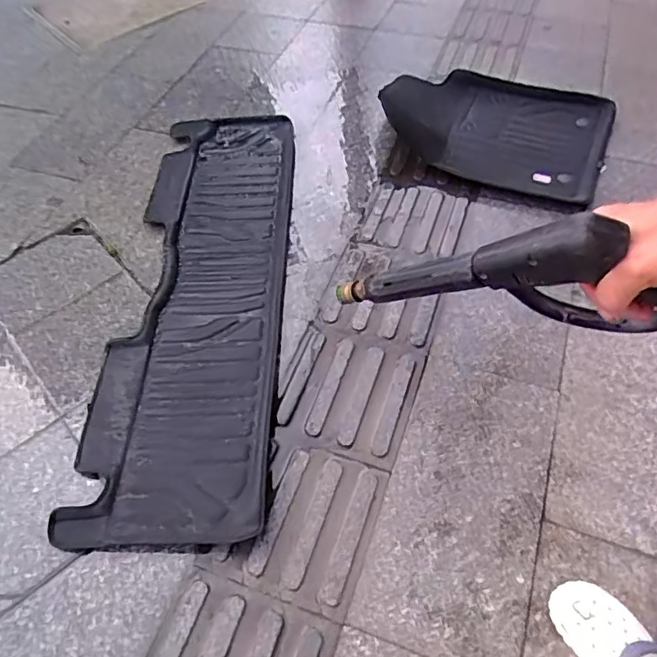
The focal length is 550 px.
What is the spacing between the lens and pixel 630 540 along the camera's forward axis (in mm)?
1031

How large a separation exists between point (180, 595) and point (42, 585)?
0.875 feet

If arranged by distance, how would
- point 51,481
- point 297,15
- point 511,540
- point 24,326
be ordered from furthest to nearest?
point 297,15
point 24,326
point 51,481
point 511,540

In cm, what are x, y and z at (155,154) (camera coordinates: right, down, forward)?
(-53.8, -54.1, 169.8)

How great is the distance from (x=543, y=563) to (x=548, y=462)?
0.202 meters

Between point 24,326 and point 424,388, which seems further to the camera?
point 24,326

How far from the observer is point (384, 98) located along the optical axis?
164.7cm

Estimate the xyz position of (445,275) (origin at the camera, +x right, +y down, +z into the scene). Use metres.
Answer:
(0.105, -0.047, 0.488)

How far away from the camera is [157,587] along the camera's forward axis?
1.012 metres

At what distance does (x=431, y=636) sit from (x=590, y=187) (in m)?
1.208

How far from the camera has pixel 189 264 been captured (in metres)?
1.454

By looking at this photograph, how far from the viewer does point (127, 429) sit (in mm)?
1207

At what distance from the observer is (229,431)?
46.18 inches

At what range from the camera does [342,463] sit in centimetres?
113.7

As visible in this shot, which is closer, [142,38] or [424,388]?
[424,388]

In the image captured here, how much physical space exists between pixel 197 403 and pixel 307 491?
1.046ft

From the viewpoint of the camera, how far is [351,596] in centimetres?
99.1

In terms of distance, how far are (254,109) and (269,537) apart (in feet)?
4.322

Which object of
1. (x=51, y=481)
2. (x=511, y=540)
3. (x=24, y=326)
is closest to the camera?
(x=511, y=540)

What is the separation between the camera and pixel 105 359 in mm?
1308

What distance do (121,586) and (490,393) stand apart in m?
0.843

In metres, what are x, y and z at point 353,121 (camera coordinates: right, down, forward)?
(0.079, -0.642, 1.692)

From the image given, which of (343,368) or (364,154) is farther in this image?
(364,154)
